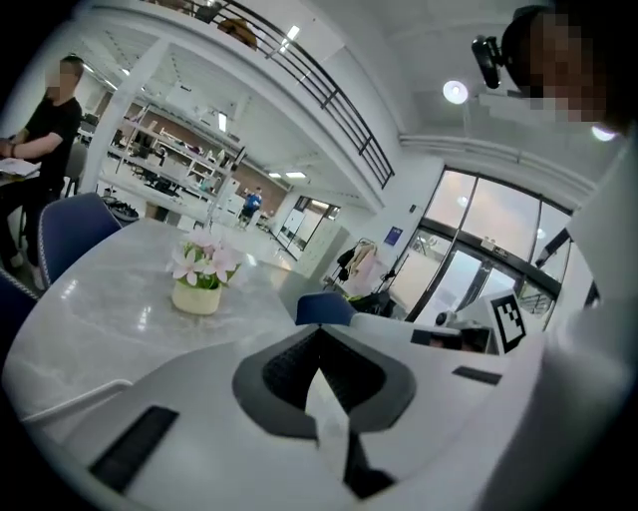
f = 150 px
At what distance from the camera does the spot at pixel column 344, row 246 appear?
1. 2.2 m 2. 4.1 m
2. 4.1 m
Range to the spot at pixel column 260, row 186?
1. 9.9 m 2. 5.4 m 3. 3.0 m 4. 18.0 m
2. 5.4 m
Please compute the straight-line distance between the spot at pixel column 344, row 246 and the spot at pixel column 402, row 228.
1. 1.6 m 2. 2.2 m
1. 1.6 m
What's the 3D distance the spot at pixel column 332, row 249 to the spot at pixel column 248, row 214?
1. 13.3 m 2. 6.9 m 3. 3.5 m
3. 3.5 m
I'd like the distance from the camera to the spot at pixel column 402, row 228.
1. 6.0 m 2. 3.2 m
2. 3.2 m
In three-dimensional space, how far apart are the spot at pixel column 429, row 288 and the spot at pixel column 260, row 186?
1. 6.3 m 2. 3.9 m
1. 6.3 m
